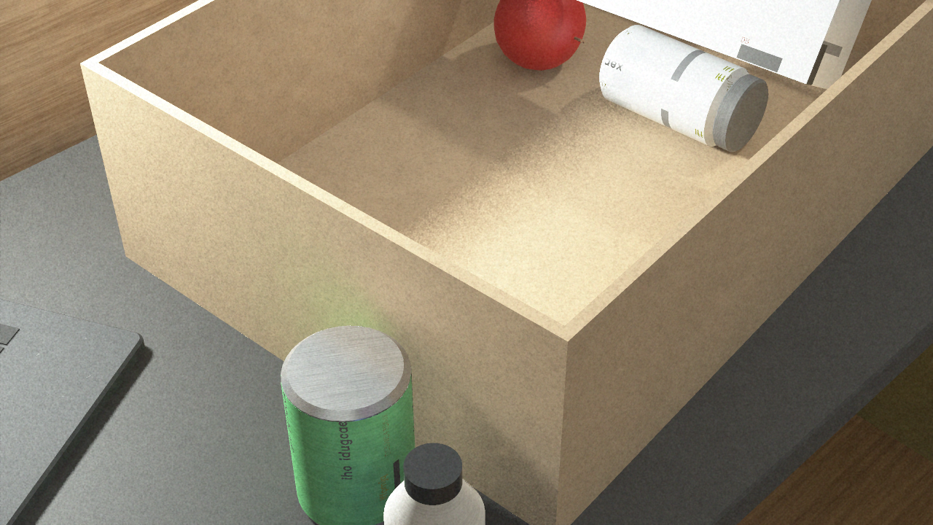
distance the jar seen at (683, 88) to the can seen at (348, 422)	0.455 m.
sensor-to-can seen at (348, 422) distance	0.727 m.
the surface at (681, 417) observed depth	0.867 m.
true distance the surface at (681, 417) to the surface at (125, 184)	0.412 m.
